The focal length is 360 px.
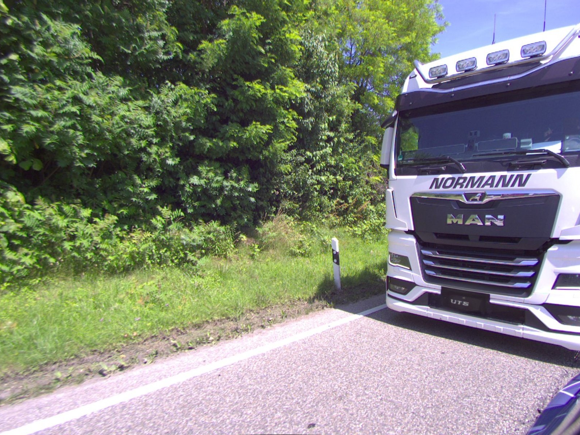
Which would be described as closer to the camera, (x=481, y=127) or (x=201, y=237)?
(x=481, y=127)

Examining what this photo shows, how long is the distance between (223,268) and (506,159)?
17.6 feet

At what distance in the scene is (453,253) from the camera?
4.58 meters

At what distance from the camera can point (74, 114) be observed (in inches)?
259

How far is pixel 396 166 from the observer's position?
511cm

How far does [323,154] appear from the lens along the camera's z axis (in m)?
11.4

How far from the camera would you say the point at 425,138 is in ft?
19.3

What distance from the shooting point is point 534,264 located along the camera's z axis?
399 cm

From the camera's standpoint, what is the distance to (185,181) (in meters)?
7.82

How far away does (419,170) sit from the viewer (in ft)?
16.0

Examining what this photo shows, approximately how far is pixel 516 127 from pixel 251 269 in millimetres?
5422

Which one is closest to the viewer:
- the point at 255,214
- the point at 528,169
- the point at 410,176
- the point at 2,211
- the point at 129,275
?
the point at 528,169

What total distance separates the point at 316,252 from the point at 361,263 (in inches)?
51.6

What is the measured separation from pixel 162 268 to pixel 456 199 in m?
5.29

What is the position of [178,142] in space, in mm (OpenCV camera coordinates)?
(-2239, -1454, 7173)

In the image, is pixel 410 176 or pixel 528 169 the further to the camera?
pixel 410 176

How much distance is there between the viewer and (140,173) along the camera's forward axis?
8217 mm

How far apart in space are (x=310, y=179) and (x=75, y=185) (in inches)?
238

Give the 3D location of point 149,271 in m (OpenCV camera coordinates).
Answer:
(-2.65, 0.97, 6.73)

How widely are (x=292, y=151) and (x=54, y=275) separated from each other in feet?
20.9

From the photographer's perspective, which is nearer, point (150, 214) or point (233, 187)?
point (150, 214)

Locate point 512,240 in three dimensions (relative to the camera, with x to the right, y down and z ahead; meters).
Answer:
(2.47, 0.24, 4.06)

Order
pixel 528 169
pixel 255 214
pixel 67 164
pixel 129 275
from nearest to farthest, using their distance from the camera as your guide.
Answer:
pixel 528 169
pixel 67 164
pixel 129 275
pixel 255 214
